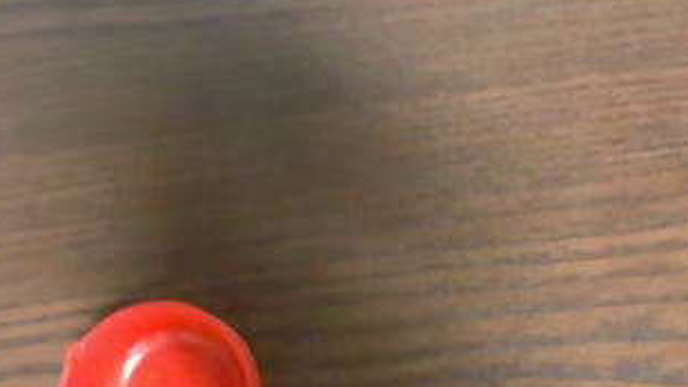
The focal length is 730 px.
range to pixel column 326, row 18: 12.7 inches
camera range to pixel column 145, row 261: 11.4 inches
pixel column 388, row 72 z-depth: 12.3 inches
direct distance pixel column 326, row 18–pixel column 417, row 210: 3.8 inches
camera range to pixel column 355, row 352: 10.7 inches
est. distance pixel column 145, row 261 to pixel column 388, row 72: 5.0 inches
